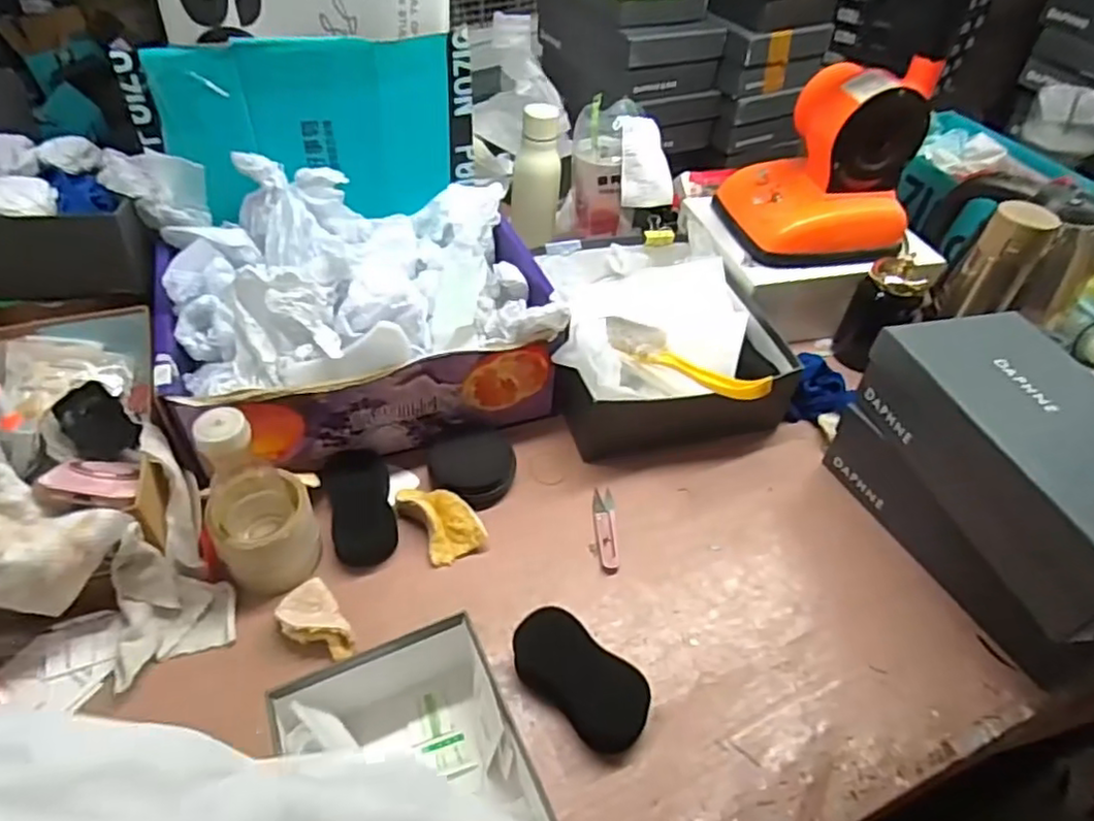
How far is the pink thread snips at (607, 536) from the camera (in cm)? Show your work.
Edge pixels: (601, 488), (609, 574)
True span across the view: about 8.9 cm
Span in pixels = sqrt((609 - 601)^2 + (574 - 488)^2) = 86 px
Focal length: about 670 px
Distance = focal length * true span / span in pixels = 670 * 8.9 / 86 = 69.3 cm
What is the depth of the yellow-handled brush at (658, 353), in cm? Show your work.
Edge pixels: (606, 327), (767, 395)
True span across the view: about 19.2 cm
Span in pixels = sqrt((767 - 606)^2 + (395 - 327)^2) = 175 px
Distance = focal length * true span / span in pixels = 670 * 19.2 / 175 = 73.5 cm
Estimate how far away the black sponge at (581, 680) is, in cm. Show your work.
Edge pixels: (522, 620), (640, 735)
True span across the view: about 14.0 cm
Span in pixels = sqrt((640 - 522)^2 + (735 - 620)^2) = 165 px
Distance = focal length * true span / span in pixels = 670 * 14.0 / 165 = 56.8 cm
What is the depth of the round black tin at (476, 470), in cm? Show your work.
Edge pixels: (427, 470), (516, 470)
True span across the view: about 9.5 cm
Span in pixels = 516 - 427 = 89 px
Distance = focal length * true span / span in pixels = 670 * 9.5 / 89 = 71.5 cm
